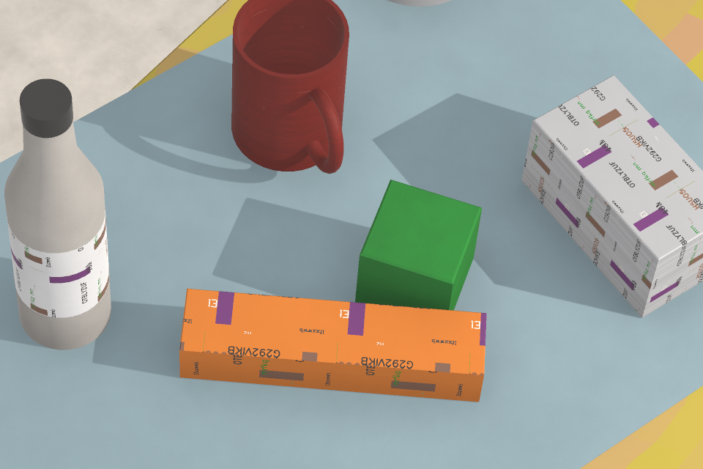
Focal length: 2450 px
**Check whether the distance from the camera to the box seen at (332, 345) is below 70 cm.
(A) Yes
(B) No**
(B) No

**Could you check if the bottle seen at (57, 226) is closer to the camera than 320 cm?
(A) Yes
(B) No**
(A) Yes

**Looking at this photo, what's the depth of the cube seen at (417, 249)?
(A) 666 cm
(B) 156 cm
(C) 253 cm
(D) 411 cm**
(B) 156 cm

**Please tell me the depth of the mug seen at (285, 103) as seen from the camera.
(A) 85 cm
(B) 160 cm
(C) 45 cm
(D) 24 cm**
(B) 160 cm

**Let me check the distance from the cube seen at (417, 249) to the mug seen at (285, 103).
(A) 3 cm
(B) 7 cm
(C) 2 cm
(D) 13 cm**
(D) 13 cm

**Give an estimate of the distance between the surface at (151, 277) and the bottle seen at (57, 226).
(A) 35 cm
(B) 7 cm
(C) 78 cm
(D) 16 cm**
(D) 16 cm

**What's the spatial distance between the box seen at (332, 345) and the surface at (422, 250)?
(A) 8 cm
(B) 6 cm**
(A) 8 cm

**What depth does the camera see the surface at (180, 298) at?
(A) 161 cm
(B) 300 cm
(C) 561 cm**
(A) 161 cm

